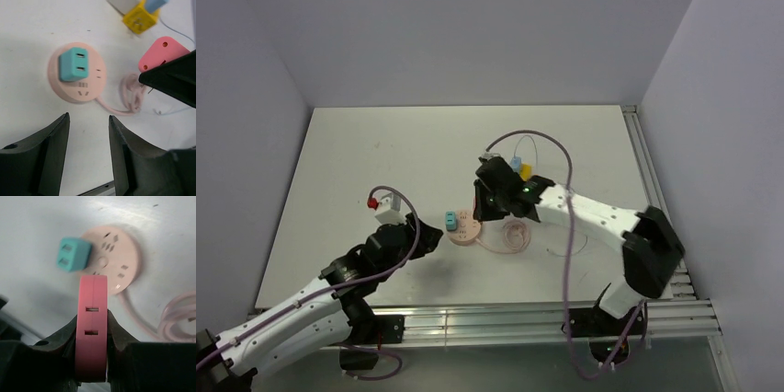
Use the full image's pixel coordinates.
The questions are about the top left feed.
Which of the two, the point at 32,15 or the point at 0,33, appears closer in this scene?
the point at 0,33

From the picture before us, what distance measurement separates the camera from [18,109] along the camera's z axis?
0.749 ft

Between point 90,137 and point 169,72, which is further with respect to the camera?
point 90,137

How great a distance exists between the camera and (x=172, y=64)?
0.189 meters

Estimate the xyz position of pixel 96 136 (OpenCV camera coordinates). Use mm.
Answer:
(-3, 75, 311)

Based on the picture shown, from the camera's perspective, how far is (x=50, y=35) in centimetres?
26.7

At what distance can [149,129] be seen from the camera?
417 mm

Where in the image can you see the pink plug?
(161,55)

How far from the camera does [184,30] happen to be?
0.594 metres

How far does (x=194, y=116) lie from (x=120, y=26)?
1.465 feet

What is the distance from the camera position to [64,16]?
0.937ft

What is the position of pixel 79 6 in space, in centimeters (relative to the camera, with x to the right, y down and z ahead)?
(-3.6, -17.8, 30.8)

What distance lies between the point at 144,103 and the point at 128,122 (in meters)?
0.076

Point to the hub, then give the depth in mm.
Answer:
[88,88], 272 mm

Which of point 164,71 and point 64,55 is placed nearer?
point 164,71

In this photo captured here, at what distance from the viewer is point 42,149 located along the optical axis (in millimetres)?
75

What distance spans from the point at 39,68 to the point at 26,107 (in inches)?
2.53

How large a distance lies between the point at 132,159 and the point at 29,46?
24.3 cm

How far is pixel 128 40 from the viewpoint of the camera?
0.391 metres
